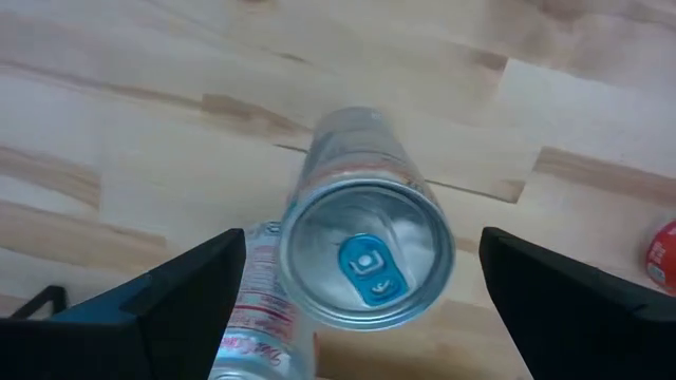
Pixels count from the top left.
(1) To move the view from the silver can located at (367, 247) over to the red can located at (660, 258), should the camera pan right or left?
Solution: right
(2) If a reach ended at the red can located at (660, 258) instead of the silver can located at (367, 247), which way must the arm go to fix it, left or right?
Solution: left
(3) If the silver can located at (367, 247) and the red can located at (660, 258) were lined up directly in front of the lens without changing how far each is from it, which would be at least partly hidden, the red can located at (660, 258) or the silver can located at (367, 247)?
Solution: the red can
